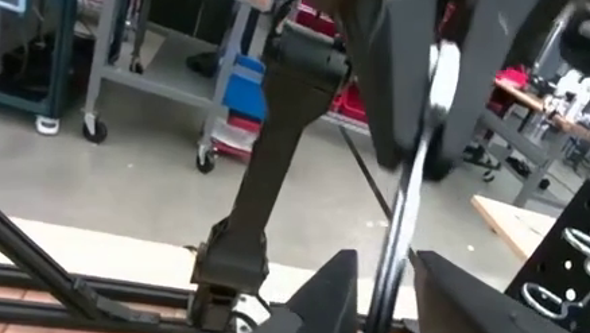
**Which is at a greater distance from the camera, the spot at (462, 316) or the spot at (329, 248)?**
The spot at (329, 248).

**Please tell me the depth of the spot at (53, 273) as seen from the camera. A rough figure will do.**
About 497 mm.

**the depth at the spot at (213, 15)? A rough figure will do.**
About 3352 mm.

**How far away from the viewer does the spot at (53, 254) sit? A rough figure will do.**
About 626 mm.

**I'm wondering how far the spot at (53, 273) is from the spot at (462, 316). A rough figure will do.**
About 523 mm.

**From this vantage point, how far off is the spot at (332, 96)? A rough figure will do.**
About 418 mm.

